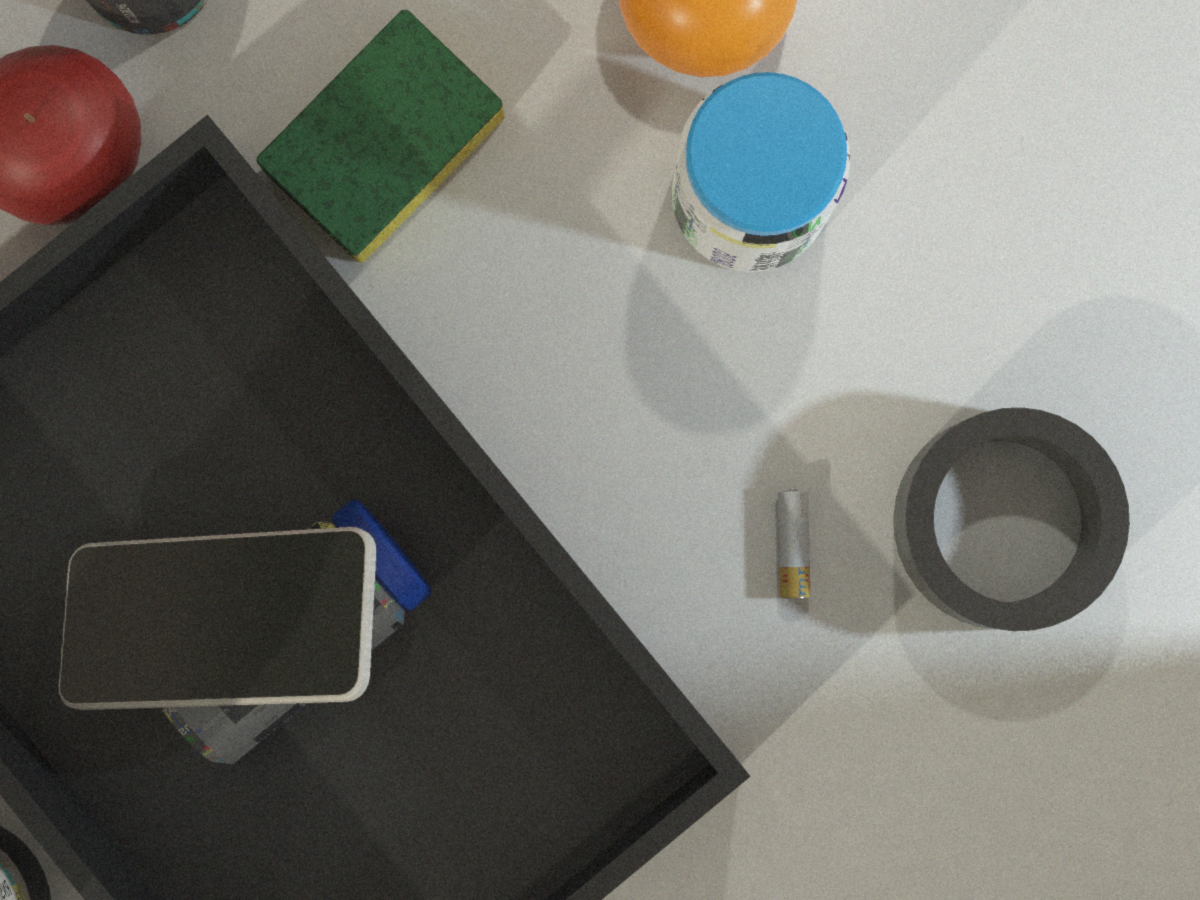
**Distance of point (901, 606) from the lens? Give it in metres.**
1.176

**Quick one: depth of the jar at pixel (759, 171)? Give it in metres.**
1.065

**The phone at pixel (219, 620) and the sponge at pixel (382, 136): distance? Give it in metres.**
0.236

**Range to the phone at pixel (219, 620)? Give it in metres.**
1.099

**What's the distance to the sponge at pixel (382, 136) from the camera position? Give it in metres.**
1.154

